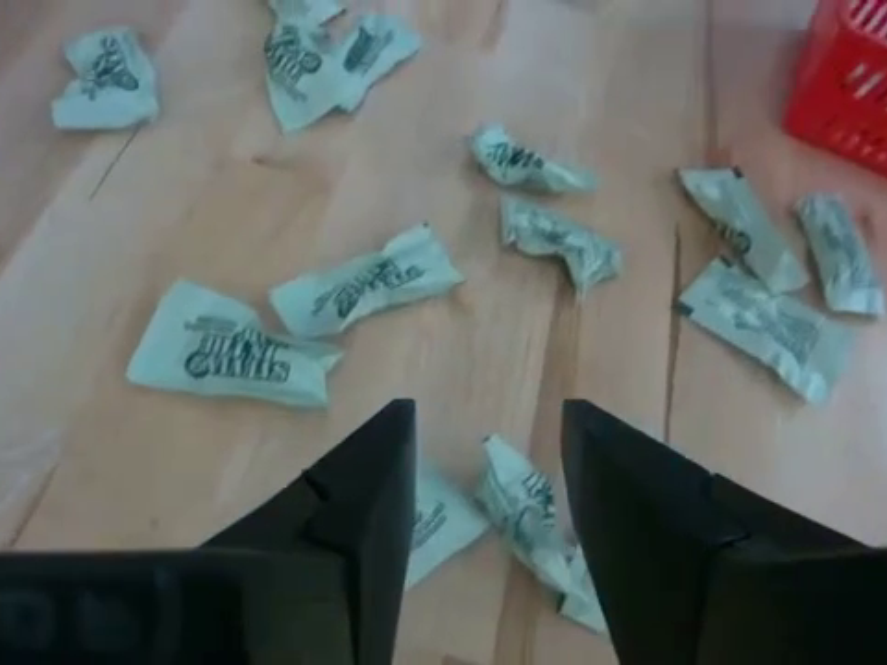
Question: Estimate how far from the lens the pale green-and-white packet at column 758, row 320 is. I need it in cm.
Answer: 21.9

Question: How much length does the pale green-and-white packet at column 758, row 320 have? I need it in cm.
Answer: 6.0

